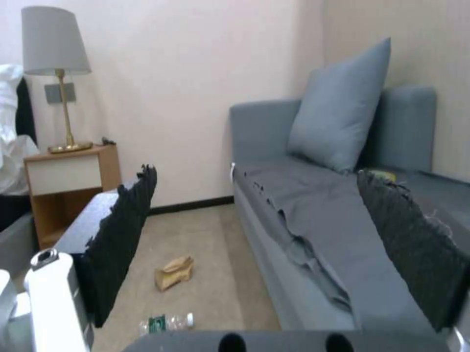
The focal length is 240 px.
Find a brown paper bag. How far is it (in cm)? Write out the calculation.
Location: (176, 272)
Edge pixels: (154, 281), (192, 264)
Span in pixels = sqrt((192 - 154)**2 + (281 - 264)**2) = 42 px
True span ~ 17.8 cm
Depth = focal length * true span / span in pixels = 240 * 17.8 / 42 = 101.7 cm
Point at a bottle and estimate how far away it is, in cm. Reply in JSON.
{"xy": [162, 323], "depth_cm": 80.1}
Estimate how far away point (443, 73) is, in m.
0.97
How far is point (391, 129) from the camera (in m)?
1.08
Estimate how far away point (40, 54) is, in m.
1.25
